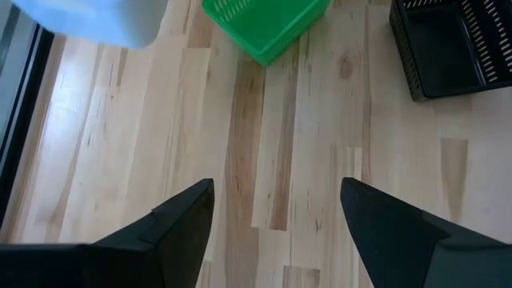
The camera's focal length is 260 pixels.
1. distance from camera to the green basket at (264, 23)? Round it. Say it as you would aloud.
Fifteen inches.
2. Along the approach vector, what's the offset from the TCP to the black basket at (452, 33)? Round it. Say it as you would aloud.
Eleven inches.
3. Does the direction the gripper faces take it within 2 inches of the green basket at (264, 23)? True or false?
False.
